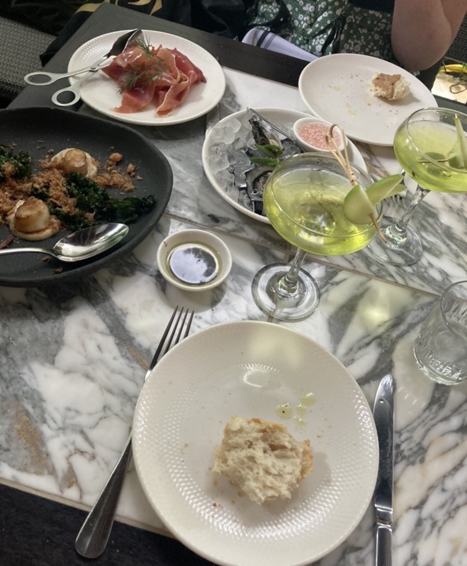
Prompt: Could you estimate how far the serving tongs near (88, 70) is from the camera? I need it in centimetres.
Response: Approx. 89.1 centimetres

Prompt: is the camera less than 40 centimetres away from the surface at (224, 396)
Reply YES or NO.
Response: NO

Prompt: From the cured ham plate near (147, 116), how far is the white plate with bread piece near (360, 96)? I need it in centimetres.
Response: Approx. 30.9 centimetres

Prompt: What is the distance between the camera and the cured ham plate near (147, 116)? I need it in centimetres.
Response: Approx. 87.0 centimetres

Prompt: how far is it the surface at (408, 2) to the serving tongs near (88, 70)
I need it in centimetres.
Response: Approx. 51.3 centimetres

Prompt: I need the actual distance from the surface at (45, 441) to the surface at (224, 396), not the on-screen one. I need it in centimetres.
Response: Approx. 16.8 centimetres

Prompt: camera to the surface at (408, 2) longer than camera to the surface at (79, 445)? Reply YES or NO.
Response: YES

